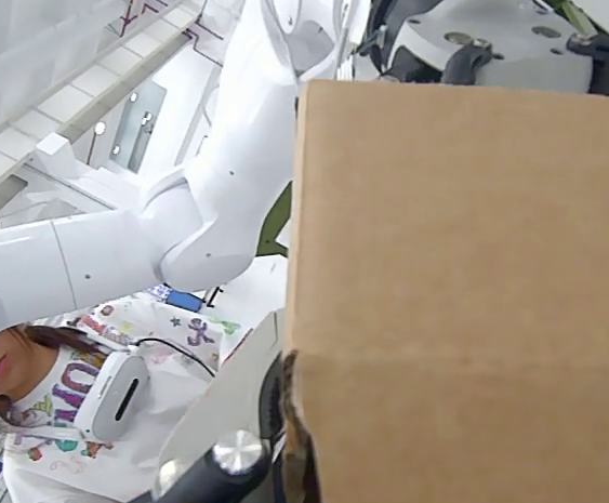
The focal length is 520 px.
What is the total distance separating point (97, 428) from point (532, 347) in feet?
2.790

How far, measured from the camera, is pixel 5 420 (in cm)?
81.3

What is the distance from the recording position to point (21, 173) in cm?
571.9

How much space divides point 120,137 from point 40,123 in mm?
883

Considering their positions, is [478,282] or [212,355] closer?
[478,282]

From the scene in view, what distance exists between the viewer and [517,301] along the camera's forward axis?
0.069 meters

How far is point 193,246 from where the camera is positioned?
0.488 metres

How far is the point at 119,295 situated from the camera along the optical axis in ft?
1.634

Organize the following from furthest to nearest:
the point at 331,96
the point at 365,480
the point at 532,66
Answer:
the point at 532,66
the point at 331,96
the point at 365,480

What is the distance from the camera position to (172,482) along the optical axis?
79mm

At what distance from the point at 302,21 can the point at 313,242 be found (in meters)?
0.265

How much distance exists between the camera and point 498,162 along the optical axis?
0.318 feet

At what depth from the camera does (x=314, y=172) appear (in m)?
0.094

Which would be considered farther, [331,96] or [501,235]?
[331,96]

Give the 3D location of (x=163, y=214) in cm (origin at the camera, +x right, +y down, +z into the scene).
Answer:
(-13.7, -3.5, 50.0)

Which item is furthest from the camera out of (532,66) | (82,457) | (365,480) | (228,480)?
(82,457)

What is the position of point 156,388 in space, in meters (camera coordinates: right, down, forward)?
(-0.259, 0.233, 0.863)

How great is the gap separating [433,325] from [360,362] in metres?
0.012

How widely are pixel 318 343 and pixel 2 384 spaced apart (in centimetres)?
89.9

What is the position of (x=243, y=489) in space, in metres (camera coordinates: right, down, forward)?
(-0.010, 0.037, 0.076)

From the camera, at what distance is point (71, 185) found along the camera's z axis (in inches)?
229.80

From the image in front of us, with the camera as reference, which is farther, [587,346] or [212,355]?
[212,355]

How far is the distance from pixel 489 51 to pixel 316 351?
6.73 inches
